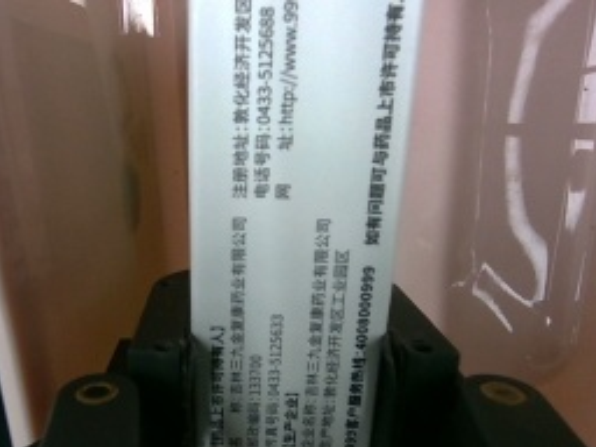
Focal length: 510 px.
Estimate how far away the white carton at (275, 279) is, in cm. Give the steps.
Physical size ~ 3.0 cm
Endpoints: (192, 279), (389, 279)
Apparent size = 389 - 192 = 197 px
Distance from the camera = focal length * physical size / apparent size = 510 * 3.0 / 197 = 7.8 cm
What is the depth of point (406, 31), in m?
0.067
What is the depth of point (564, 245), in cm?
18.0
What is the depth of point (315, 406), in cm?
8.3
